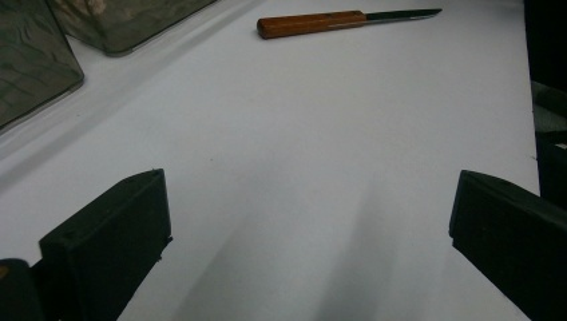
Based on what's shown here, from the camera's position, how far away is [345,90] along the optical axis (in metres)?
0.203

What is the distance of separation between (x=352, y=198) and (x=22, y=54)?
6.92 inches

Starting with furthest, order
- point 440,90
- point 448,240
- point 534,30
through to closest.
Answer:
point 534,30 > point 440,90 > point 448,240

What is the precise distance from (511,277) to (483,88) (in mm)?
209

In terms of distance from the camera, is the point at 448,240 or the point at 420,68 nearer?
the point at 448,240

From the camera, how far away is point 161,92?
0.179 m

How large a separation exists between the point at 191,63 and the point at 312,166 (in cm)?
11.3

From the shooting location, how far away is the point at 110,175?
0.458 feet

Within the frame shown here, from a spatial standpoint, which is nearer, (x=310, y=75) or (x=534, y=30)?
(x=310, y=75)

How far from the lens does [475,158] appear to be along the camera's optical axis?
0.178m

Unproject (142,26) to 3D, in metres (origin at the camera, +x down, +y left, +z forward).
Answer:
(-0.092, 0.096, 0.197)

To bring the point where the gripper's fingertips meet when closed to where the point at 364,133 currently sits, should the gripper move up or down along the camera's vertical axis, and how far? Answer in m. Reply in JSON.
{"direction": "up", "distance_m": 0.024}

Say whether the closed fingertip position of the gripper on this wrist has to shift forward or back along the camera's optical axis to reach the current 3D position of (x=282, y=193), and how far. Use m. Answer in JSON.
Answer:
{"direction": "forward", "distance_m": 0.032}

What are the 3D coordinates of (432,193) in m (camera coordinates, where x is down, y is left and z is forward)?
(0.018, -0.081, 0.157)

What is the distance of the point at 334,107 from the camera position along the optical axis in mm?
190

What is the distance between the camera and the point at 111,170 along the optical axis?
5.58 inches

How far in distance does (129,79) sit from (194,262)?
0.128m

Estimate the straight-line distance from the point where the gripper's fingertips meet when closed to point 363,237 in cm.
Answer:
4.6

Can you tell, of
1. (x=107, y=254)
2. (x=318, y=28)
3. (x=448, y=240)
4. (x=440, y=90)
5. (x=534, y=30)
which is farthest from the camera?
(x=534, y=30)

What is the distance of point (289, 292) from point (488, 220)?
0.077m

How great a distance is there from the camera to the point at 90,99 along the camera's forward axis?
0.552ft

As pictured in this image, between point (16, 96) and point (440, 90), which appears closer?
point (16, 96)

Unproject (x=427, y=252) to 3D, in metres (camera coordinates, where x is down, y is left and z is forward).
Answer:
(0.043, -0.068, 0.136)

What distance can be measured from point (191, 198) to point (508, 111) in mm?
229

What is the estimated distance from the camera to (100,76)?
18.1 centimetres

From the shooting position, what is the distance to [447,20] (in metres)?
0.296

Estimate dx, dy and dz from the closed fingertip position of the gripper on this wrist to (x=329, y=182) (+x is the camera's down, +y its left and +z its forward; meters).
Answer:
(0.004, -0.015, 0.040)
